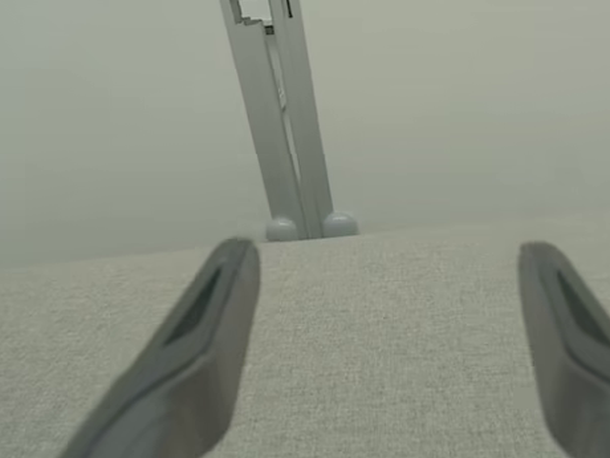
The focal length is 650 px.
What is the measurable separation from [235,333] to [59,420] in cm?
26.6

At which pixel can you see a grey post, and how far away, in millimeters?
[267, 23], 676 millimeters

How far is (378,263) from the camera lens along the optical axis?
1.372 ft

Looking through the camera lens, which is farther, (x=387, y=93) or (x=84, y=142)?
(x=84, y=142)

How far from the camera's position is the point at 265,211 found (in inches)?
30.64

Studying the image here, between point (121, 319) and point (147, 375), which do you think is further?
point (121, 319)

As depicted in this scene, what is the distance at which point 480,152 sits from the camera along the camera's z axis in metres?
0.702

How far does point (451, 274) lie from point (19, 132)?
1.910 ft

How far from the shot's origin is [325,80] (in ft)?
2.275

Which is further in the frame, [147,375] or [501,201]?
[501,201]

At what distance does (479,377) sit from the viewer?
30.0cm

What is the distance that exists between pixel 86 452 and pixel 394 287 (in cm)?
31.9

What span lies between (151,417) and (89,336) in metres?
0.330

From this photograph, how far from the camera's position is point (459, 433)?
0.898 ft

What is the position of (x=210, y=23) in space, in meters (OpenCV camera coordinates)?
(-0.097, -0.213, 0.680)

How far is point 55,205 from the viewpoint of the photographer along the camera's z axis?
2.669 feet

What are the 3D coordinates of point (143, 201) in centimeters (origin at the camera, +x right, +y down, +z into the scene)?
(-18.8, -3.4, 79.4)

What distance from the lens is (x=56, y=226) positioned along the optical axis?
2.718 feet
